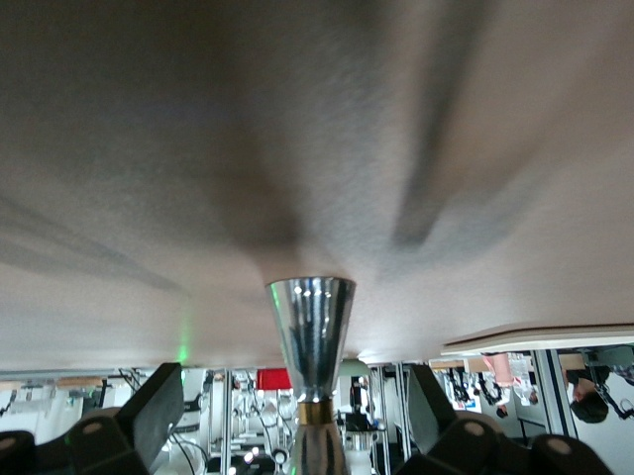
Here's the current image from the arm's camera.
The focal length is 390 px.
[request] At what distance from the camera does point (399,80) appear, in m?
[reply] 0.052
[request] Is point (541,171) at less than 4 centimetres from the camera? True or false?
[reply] false
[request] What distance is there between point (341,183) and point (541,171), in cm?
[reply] 4.2
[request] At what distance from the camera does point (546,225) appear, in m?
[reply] 0.110
